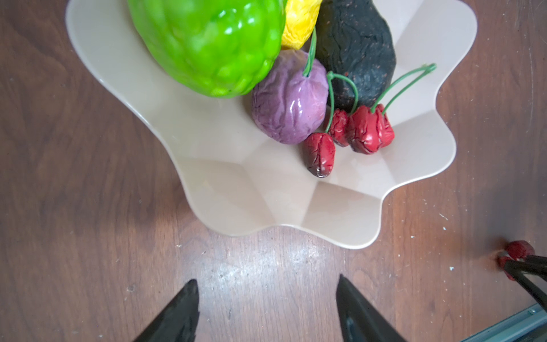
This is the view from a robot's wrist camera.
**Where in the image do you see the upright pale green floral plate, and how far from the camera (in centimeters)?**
No upright pale green floral plate visible

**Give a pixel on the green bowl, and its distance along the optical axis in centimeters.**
Not in the image

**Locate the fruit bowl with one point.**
(236, 183)

